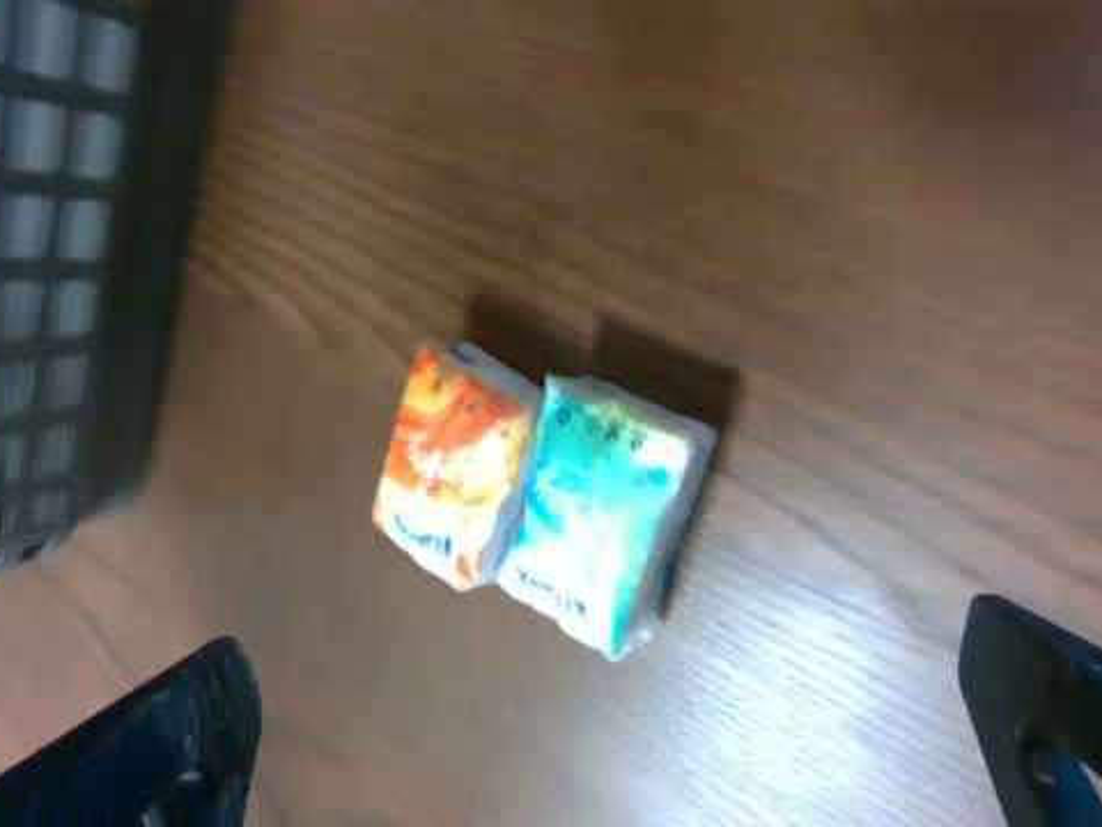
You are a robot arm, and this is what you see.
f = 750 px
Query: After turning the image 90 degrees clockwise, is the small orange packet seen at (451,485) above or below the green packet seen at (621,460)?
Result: Above.
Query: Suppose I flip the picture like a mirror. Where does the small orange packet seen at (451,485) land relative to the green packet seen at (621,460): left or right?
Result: Right.
